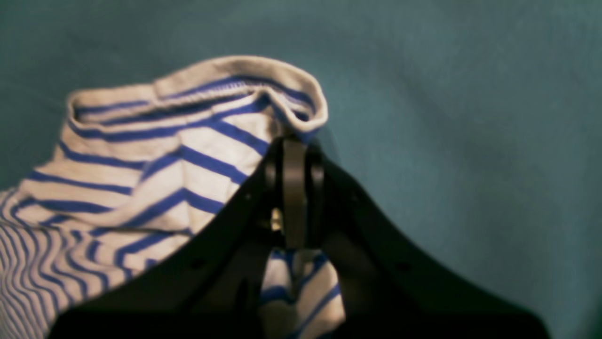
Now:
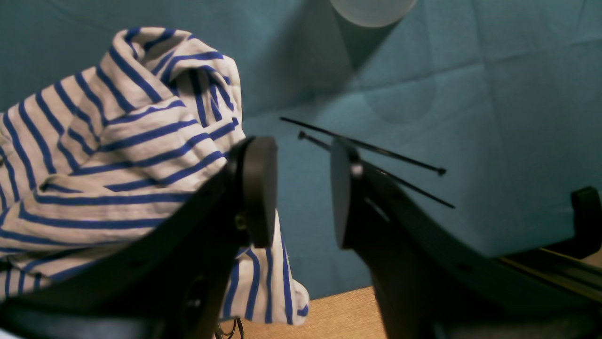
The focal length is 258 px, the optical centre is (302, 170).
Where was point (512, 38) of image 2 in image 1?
out of view
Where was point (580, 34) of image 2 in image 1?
out of view
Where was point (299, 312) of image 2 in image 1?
out of view
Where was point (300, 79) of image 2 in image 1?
out of view
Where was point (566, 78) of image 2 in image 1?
out of view
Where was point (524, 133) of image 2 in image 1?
out of view
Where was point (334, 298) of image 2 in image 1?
out of view
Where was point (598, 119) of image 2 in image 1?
out of view
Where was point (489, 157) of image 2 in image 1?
out of view
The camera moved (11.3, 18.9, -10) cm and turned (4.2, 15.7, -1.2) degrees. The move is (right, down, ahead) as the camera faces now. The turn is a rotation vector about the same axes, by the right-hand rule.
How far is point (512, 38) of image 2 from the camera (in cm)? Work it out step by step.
In image 1: out of view, so can't triangulate
Estimated depth ≈ 23.1 cm
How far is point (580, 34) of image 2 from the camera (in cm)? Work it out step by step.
In image 1: out of view, so can't triangulate
Estimated depth ≈ 23.5 cm
